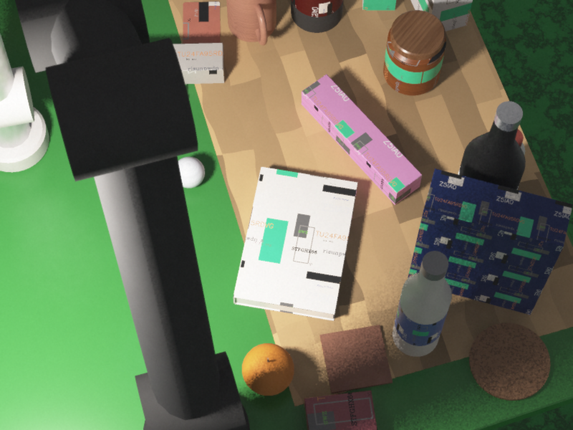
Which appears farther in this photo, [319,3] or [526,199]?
[319,3]

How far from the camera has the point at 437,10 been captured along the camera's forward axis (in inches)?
70.79

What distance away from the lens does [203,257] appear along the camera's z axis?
5.580 ft

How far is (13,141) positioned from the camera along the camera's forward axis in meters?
1.719

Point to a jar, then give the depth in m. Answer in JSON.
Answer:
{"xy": [415, 52], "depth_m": 1.716}

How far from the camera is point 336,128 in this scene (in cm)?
174.6

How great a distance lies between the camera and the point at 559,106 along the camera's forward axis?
272.2 cm

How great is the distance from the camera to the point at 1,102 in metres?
1.636

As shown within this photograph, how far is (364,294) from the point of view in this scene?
1.678m

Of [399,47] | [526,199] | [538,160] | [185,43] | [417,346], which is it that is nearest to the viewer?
[526,199]

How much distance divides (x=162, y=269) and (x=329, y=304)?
474 millimetres

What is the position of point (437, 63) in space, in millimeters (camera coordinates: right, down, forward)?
(206, -207, 1748)

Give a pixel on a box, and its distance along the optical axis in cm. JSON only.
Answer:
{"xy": [491, 239], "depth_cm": 150.8}

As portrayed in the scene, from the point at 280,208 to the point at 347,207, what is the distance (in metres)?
0.089

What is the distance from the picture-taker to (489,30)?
2.805m

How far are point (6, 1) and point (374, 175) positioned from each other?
609 mm

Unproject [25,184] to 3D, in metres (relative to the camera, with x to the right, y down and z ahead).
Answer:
(-0.357, -0.042, 1.747)

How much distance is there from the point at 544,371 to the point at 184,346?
0.540 metres
